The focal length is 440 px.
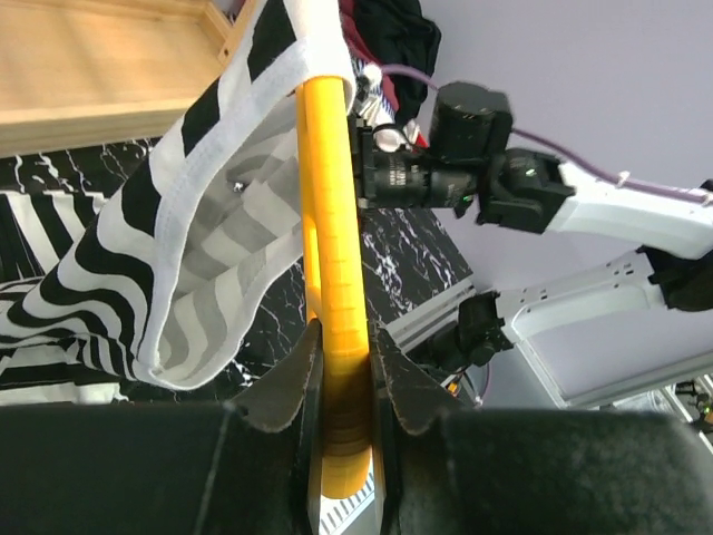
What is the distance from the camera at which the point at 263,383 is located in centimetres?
8.8

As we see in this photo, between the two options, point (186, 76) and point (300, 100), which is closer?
point (300, 100)

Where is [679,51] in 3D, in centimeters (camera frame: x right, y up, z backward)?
(50.6, 34.7, -67.9)

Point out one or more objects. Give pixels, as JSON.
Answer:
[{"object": "yellow hanger", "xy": [331, 223]}]

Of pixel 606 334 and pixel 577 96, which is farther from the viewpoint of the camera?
pixel 606 334

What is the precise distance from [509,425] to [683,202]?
528 mm

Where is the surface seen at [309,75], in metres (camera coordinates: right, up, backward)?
(-0.013, 0.051, -0.113)

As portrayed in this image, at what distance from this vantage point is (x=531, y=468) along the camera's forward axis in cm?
3.1

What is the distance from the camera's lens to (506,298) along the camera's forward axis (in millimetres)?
618

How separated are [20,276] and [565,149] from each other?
828 mm

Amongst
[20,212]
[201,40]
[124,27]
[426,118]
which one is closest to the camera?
[20,212]

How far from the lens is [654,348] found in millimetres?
797

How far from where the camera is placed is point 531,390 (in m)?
0.85

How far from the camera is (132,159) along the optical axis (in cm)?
55.5

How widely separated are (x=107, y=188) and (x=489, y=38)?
0.73 meters

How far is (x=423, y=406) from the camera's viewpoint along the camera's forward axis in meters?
0.08

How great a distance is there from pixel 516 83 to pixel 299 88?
839 mm

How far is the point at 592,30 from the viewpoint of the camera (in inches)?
29.00
